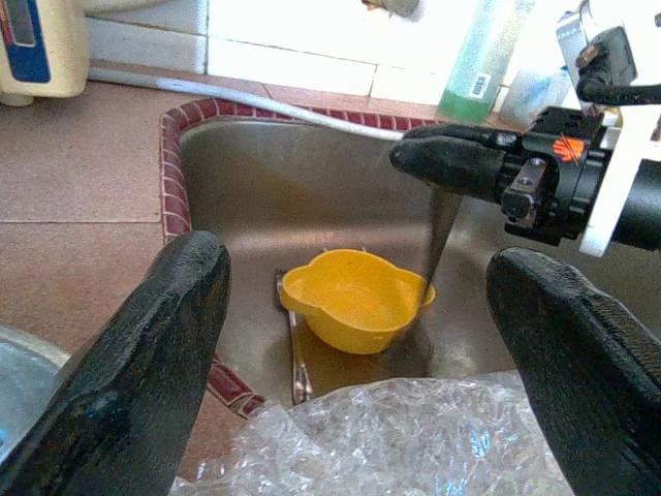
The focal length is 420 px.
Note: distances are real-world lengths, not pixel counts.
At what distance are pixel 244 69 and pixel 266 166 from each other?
11.5 cm

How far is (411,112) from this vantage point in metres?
0.499

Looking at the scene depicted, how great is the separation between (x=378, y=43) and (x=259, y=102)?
0.601 ft

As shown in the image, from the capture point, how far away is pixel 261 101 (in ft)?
1.245

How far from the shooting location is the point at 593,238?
17.3 cm

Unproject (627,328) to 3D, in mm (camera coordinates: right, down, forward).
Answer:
(47, 13, 66)

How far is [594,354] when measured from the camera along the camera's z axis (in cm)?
6.6

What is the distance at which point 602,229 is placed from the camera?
17.1cm

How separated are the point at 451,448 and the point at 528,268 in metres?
0.062

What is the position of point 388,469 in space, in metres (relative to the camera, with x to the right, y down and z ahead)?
(0.014, 0.059, 0.109)

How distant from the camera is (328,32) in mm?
446

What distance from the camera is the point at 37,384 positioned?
10.7cm

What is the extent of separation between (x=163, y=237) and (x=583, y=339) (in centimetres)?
19.2

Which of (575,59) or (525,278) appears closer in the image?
(525,278)

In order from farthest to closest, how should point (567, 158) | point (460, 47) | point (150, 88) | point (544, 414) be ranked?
point (460, 47) → point (150, 88) → point (567, 158) → point (544, 414)

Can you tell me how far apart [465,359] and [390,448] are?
31.2cm

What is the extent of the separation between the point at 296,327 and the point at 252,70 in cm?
27.3

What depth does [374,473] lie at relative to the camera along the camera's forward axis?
0.107 meters

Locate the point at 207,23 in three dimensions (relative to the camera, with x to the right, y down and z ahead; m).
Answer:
(-0.126, -0.219, 0.401)

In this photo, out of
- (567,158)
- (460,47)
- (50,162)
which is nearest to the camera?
(567,158)

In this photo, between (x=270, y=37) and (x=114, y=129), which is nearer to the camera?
(x=114, y=129)

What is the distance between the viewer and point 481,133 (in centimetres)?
19.7

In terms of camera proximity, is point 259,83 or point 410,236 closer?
point 259,83
